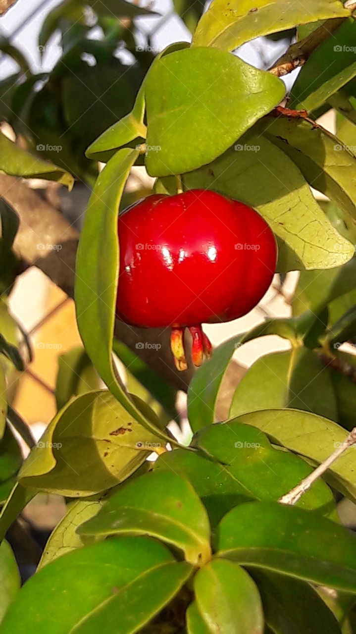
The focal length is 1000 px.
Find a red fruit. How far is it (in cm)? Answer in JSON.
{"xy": [191, 264], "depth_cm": 15.7}
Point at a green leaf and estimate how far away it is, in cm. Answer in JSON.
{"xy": [102, 278], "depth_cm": 13.8}
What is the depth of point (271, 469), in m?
0.159
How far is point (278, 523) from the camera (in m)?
0.139
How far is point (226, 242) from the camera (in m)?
0.158
